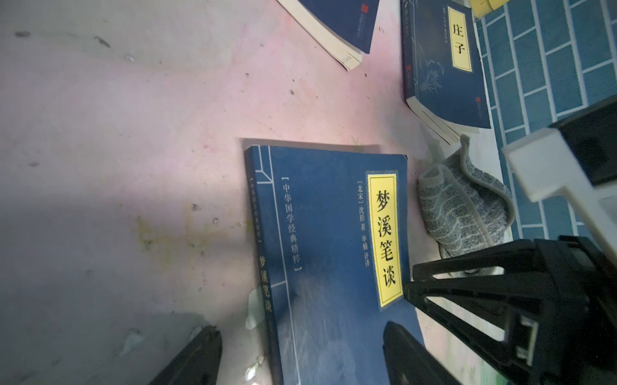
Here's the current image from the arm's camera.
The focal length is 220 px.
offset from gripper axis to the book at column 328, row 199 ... 1.7 cm right, 3.1 cm up
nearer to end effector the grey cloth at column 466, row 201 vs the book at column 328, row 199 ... the book
